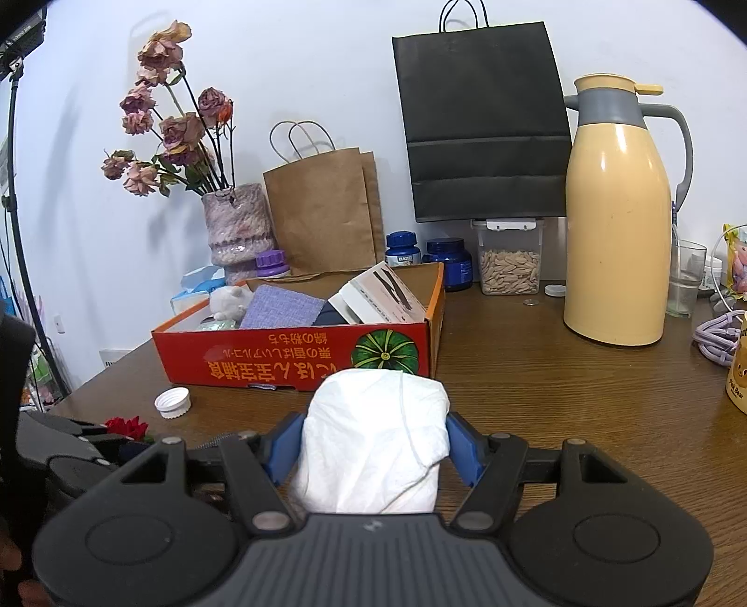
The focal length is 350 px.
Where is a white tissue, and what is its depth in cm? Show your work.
Location: (374, 443)
Edges: (302, 439), (449, 444)
Size in pixels = sqrt((449 - 302)^2 + (444 - 439)^2) = 147 px
Actual size ≈ 5.2 cm
Distance = focal length * actual size / size in pixels = 350 * 5.2 / 147 = 12.4 cm
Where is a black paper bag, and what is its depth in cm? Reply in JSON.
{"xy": [483, 110], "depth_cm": 40.8}
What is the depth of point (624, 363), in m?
0.287
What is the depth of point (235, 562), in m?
0.043
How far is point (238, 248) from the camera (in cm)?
58.7
